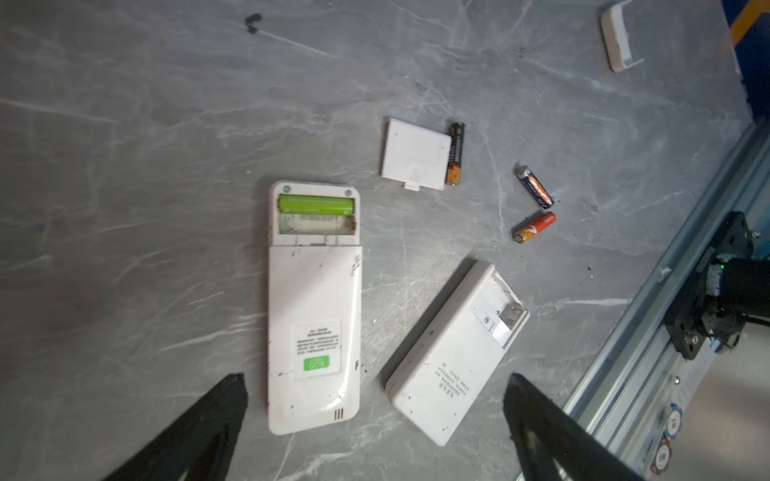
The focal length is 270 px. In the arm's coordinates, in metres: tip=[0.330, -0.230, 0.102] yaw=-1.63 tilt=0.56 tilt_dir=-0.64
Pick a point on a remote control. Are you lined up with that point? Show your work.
Remote control: pixel (313, 308)
Where the gripper would land: (332, 323)
Error right in the picture ≈ -0.012 m
Error up in the picture ≈ 0.010 m
Picture right, in the arm's axes = (cos(yaw), sin(yaw)) = (cos(-1.63), sin(-1.63)) = (-0.059, -0.998)
Picture up, in the arm's axes = (-sin(yaw), cos(yaw)) = (0.998, -0.059)
Move = error right · picture right + error up · picture up = -0.012 · (-0.059, -0.998) + 0.010 · (0.998, -0.059) = (0.011, 0.011) m
New position = tip + move = (0.330, -0.230) + (0.011, 0.011) = (0.341, -0.219) m
Length of the move = √(0.011² + 0.011²) = 0.016 m
Lined up (within 0.02 m)? 0.016 < 0.02, so yes
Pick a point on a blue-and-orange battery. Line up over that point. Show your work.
Blue-and-orange battery: pixel (534, 186)
Where the gripper would land: (332, 323)
Error right in the picture ≈ 0.174 m
Error up in the picture ≈ 0.089 m
Picture right, in the arm's axes = (cos(yaw), sin(yaw)) = (cos(-1.63), sin(-1.63)) = (-0.059, -0.998)
Picture up, in the arm's axes = (-sin(yaw), cos(yaw)) = (0.998, -0.059)
Move = error right · picture right + error up · picture up = 0.174 · (-0.059, -0.998) + 0.089 · (0.998, -0.059) = (0.079, -0.179) m
New position = tip + move = (0.330, -0.230) + (0.079, -0.179) = (0.409, -0.409) m
Length of the move = √(0.079² + (-0.179)²) = 0.196 m
Lined up already (within 0.02 m)? 0.196 ≥ 0.02, so no
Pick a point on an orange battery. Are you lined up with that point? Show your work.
Orange battery: pixel (534, 226)
Where the gripper would land: (332, 323)
Error right in the picture ≈ 0.176 m
Error up in the picture ≈ 0.058 m
Picture right, in the arm's axes = (cos(yaw), sin(yaw)) = (cos(-1.63), sin(-1.63)) = (-0.059, -0.998)
Picture up, in the arm's axes = (-sin(yaw), cos(yaw)) = (0.998, -0.059)
Move = error right · picture right + error up · picture up = 0.176 · (-0.059, -0.998) + 0.058 · (0.998, -0.059) = (0.048, -0.179) m
New position = tip + move = (0.330, -0.230) + (0.048, -0.179) = (0.378, -0.409) m
Length of the move = √(0.048² + (-0.179)²) = 0.185 m
Lined up (within 0.02 m)? 0.185 ≥ 0.02, so no
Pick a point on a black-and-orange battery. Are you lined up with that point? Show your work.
Black-and-orange battery: pixel (455, 153)
Where the gripper would land: (332, 323)
Error right in the picture ≈ 0.093 m
Error up in the picture ≈ 0.108 m
Picture right, in the arm's axes = (cos(yaw), sin(yaw)) = (cos(-1.63), sin(-1.63)) = (-0.059, -0.998)
Picture up, in the arm's axes = (-sin(yaw), cos(yaw)) = (0.998, -0.059)
Move = error right · picture right + error up · picture up = 0.093 · (-0.059, -0.998) + 0.108 · (0.998, -0.059) = (0.102, -0.099) m
New position = tip + move = (0.330, -0.230) + (0.102, -0.099) = (0.432, -0.329) m
Length of the move = √(0.102² + (-0.099)²) = 0.142 m
Lined up (within 0.02 m)? 0.142 ≥ 0.02, so no
